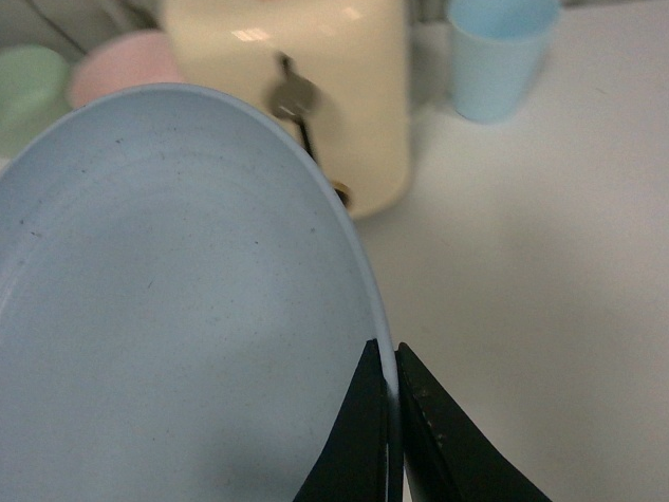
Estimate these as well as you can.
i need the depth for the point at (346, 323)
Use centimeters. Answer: 11.3 cm
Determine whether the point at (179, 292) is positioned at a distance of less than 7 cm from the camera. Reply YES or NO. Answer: NO
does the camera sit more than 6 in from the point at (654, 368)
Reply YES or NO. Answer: YES
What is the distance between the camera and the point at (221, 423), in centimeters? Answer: 12.7 cm
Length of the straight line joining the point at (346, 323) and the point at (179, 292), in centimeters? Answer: 6.7 cm
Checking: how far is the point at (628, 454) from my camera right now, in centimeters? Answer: 22.1 cm
